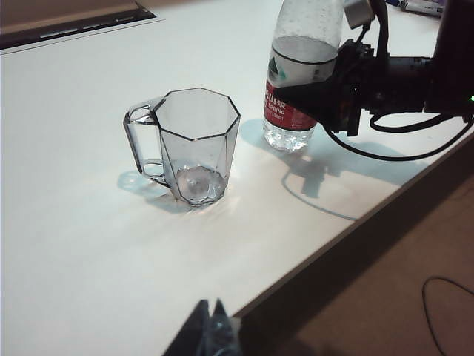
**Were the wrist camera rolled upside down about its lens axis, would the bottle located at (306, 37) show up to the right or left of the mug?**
Left.

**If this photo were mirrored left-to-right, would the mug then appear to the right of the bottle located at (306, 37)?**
Yes.

